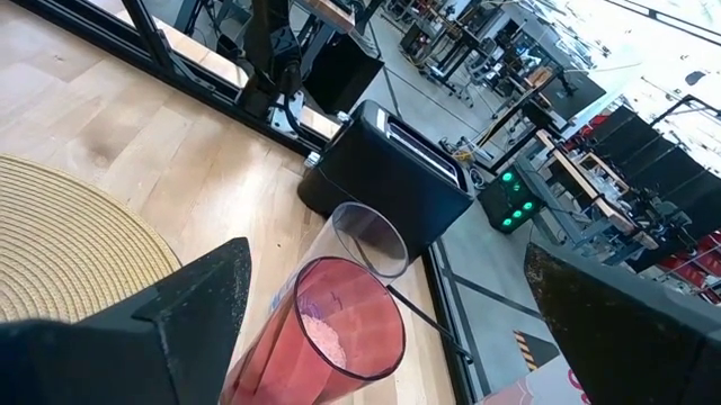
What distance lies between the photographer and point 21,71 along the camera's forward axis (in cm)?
41.8

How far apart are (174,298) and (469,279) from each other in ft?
8.650

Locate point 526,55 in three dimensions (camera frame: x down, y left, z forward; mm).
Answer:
(-1807, -2112, 4511)

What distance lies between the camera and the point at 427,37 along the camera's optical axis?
4.937 m

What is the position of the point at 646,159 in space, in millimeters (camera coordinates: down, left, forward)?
(-430, -2981, 3725)

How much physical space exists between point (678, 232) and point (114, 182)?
161.18 inches

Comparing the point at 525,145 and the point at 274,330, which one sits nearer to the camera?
the point at 274,330

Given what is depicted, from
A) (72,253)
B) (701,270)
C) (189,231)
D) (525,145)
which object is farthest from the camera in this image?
(701,270)

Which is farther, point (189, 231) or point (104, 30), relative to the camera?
point (104, 30)

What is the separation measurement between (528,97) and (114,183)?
410.7cm

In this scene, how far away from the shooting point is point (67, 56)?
0.476 meters

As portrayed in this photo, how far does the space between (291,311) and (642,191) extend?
373.9 centimetres

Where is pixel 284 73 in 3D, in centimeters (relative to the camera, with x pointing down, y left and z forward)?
(-19.3, 11.0, 55.3)

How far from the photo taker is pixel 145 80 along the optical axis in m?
0.539

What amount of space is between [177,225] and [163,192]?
49 mm

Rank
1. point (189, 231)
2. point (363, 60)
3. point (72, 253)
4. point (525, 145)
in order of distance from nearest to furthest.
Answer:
point (72, 253) → point (189, 231) → point (363, 60) → point (525, 145)

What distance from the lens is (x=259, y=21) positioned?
493 mm

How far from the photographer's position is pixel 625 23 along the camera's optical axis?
399.9 cm

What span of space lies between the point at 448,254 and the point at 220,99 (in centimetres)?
225.5

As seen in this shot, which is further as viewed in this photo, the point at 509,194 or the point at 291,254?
the point at 509,194

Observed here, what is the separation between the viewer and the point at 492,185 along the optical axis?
371.1 cm

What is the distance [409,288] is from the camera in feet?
1.876

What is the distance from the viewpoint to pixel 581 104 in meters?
3.596
